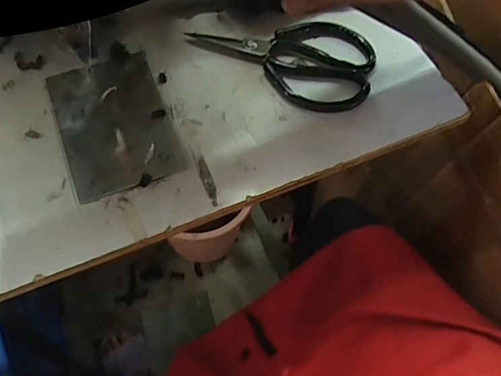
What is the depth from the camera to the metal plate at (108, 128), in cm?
39.6
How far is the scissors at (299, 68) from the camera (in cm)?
43.7
